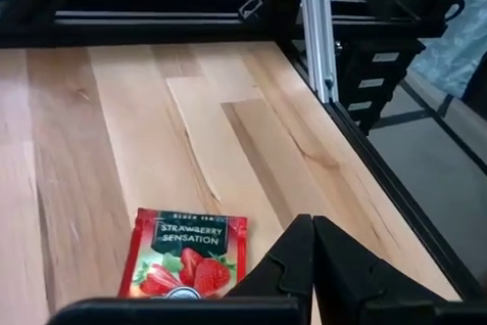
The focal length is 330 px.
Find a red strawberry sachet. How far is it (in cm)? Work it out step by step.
Position in the image: (186, 263)
Edges: (129, 252), (245, 262)
Size in the image = sqrt((245 - 129)^2 + (262 - 252)^2) = 116 px
Real size: about 6.5 cm
Distance = focal length * real size / size in the image = 330 * 6.5 / 116 = 18.5 cm
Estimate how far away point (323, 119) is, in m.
0.303
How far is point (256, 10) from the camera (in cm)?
34.1
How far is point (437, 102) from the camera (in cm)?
203.5
